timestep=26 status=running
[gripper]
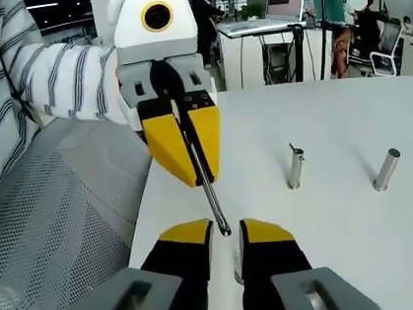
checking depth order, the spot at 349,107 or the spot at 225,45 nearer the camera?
The spot at 349,107 is nearer the lens.
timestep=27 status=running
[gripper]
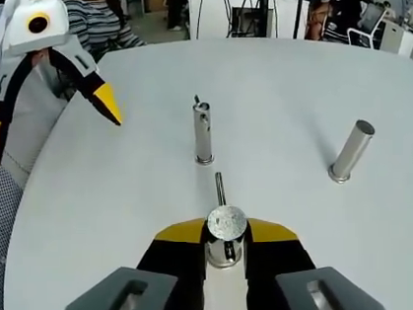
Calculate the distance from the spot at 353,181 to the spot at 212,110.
19.0cm or so.
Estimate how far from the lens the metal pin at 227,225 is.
Looks like 9.9cm.
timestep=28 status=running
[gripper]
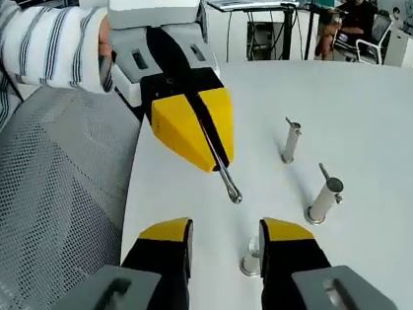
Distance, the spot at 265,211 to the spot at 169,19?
My estimate is 22.4cm.
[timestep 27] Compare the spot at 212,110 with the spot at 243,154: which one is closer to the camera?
The spot at 243,154 sits closer.
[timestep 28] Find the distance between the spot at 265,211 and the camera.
That's 23.5cm.
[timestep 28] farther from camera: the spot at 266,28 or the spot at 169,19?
The spot at 266,28 is further away.
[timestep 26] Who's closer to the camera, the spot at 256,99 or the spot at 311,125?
The spot at 311,125 is nearer the lens.
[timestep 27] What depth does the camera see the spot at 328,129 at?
About 23.1cm from the camera.
